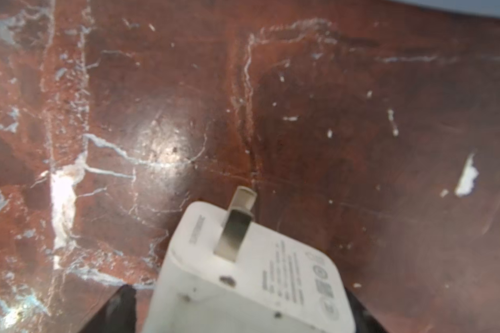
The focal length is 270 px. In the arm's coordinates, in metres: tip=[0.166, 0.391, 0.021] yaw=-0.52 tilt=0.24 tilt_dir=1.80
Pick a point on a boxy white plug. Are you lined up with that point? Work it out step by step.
Boxy white plug: pixel (250, 316)
Spot straight below the gripper: (226, 298)
Error right in the picture ≈ 0.010 m
Error up in the picture ≈ 0.016 m (measured in the arm's xy plane; from this camera angle, the point appears below the landing spot)
Picture right, in the arm's axes = (cos(yaw), sin(yaw)) = (cos(-0.52), sin(-0.52)) = (0.868, -0.497)
Picture up, in the arm's axes = (-sin(yaw), cos(yaw)) = (0.497, 0.868)
Move = error right × picture right + error up × picture up = 0.010 × (0.868, -0.497) + 0.016 × (0.497, 0.868) = (0.017, 0.009) m
New position = tip + move = (0.166, 0.391) + (0.017, 0.009) = (0.183, 0.400) m
Distance to move = √(0.017² + 0.009²) = 0.019 m
Lined up (within 0.02 m)? 0.019 < 0.02, so yes
